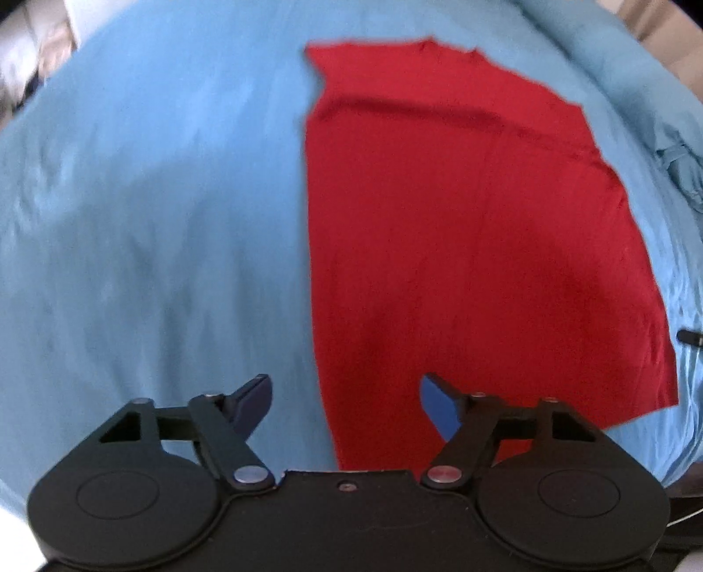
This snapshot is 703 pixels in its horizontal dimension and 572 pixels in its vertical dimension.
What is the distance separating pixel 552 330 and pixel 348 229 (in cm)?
17.7

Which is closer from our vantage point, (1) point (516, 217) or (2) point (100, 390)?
(2) point (100, 390)

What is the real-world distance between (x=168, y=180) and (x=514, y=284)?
0.918ft

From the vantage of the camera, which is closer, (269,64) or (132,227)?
(132,227)

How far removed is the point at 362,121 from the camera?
0.270m

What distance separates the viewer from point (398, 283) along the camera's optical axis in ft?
0.699

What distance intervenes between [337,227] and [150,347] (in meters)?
0.149

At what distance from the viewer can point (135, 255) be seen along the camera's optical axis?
0.192 metres

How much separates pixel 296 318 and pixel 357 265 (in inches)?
2.13

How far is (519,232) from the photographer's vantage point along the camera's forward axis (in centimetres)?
24.4

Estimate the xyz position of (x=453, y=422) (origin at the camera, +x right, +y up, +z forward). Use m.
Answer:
(0.034, -0.039, 0.096)

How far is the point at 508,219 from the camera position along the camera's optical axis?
9.73 inches

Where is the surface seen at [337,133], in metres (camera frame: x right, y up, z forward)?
(-0.010, 0.148, 0.259)

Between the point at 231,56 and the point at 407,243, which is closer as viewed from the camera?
the point at 407,243

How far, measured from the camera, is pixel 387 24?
15.69 inches

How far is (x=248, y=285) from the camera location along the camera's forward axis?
19.6 cm

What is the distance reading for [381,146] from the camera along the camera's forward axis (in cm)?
26.0

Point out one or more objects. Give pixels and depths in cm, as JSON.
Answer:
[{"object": "light blue bedsheet", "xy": [154, 219], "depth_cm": 20.1}, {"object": "red garment", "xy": [462, 229], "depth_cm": 23.7}]
